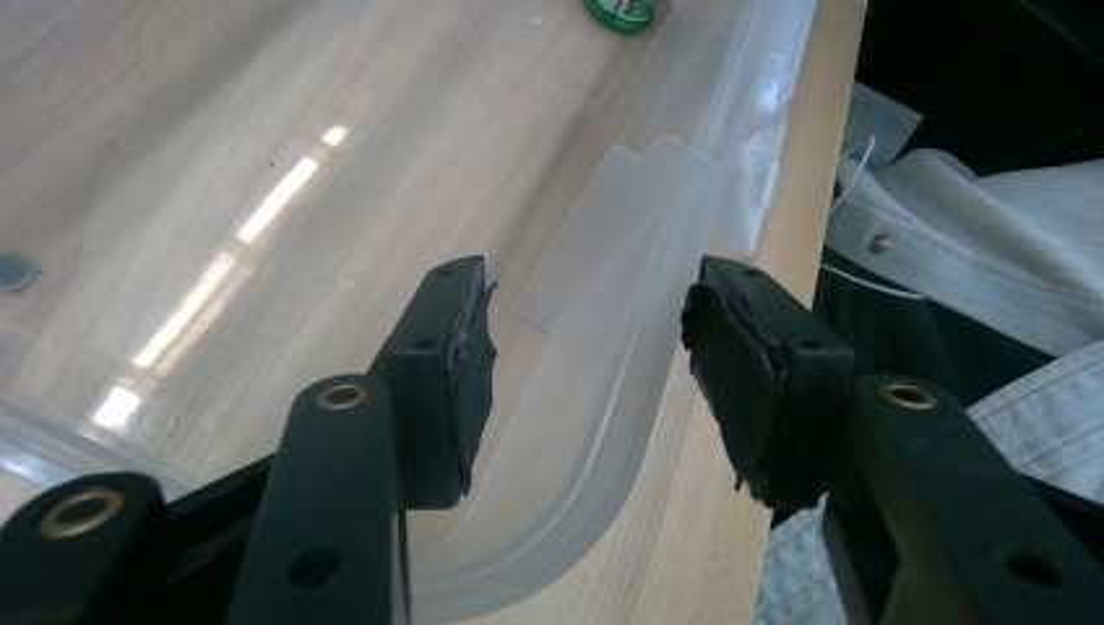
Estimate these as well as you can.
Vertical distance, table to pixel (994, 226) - 39mm
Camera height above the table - 178mm
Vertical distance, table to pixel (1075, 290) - 61mm
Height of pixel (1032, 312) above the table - 48mm
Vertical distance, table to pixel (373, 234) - 0mm
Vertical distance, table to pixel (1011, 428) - 46mm
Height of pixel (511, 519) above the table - 0mm
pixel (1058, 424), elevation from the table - 56mm
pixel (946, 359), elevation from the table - 26mm
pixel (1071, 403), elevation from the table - 60mm
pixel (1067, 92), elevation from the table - 25mm
